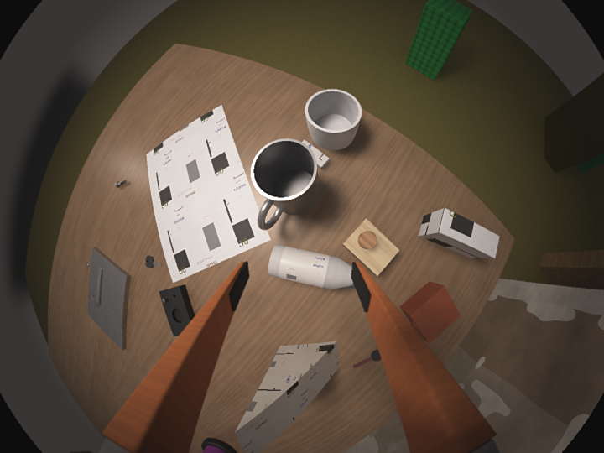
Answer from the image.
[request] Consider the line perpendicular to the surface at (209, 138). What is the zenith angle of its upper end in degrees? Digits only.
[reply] 0
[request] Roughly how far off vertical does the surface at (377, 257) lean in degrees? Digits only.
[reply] 90
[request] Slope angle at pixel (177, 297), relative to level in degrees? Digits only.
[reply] 1
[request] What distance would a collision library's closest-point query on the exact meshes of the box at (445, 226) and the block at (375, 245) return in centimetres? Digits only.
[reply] 4.7
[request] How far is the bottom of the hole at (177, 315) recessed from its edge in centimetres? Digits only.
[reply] 0.8
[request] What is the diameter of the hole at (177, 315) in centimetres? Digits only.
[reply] 2.8
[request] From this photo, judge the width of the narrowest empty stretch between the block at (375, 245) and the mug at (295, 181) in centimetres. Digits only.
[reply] 7.1
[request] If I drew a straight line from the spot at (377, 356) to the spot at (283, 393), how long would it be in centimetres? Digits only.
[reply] 18.1
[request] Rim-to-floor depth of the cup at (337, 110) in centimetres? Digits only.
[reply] 5.9
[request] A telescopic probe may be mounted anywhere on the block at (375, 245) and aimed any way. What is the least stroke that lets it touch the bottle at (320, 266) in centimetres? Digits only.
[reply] 0.4
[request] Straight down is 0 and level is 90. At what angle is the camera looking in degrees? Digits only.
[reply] 9
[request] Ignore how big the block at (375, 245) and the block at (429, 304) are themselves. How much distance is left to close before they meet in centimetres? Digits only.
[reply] 7.0
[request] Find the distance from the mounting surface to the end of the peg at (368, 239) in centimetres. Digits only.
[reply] 1.3
